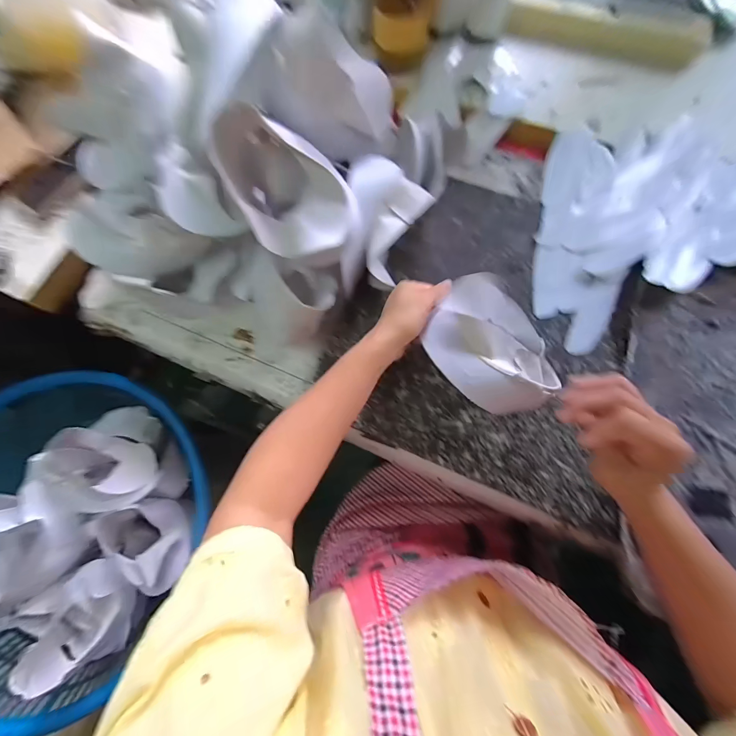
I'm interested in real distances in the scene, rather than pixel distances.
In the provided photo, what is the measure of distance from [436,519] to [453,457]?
0.113m

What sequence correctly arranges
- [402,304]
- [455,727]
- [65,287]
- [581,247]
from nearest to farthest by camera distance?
[455,727]
[402,304]
[581,247]
[65,287]

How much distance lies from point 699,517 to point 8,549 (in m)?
0.909

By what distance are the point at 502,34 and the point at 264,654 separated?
0.817 m

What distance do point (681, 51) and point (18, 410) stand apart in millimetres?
1335

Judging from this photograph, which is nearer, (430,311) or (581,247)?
(430,311)

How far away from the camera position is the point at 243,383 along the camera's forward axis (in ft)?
1.427

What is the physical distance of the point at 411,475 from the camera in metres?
0.449

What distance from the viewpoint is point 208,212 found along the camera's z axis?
1.120 ft

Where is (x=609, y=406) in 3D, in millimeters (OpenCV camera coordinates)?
(176, 28, 233)

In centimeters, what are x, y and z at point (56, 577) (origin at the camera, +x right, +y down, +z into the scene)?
(-48.6, 32.6, 49.7)

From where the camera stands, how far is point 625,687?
206mm

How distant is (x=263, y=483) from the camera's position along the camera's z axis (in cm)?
26.0

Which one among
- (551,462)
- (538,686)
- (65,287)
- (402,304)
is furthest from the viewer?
(65,287)

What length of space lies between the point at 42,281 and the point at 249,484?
0.456m

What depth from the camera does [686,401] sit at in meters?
0.365

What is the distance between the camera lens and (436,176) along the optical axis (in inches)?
16.05

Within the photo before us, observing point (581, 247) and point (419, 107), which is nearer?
point (581, 247)

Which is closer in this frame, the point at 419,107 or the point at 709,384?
the point at 709,384

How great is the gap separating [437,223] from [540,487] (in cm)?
35.7

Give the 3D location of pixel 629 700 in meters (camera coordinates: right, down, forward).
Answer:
(0.165, 0.210, 0.201)

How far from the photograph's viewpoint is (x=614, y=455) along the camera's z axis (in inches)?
9.54

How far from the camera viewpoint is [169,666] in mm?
162
